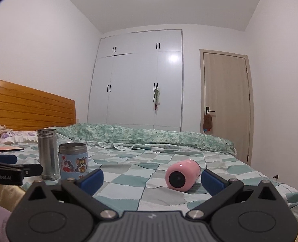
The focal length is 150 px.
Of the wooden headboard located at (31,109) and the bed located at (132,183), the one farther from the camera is the wooden headboard.
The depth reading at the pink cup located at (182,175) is 0.35 metres.
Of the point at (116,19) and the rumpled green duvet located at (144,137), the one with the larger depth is the point at (116,19).
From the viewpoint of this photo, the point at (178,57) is 2.44 metres away.
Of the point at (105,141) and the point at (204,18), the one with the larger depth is the point at (204,18).
